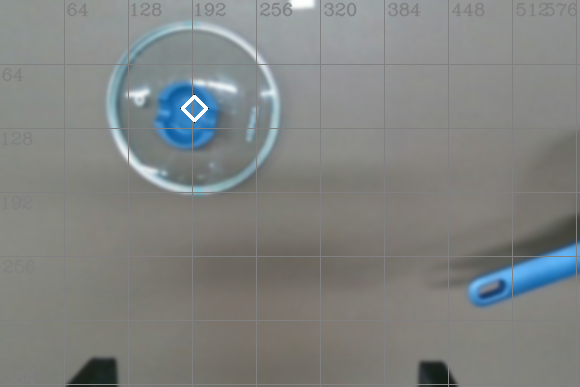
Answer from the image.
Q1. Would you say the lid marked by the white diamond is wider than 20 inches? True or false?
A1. False

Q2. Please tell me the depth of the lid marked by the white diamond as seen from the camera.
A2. About 18.6 inches

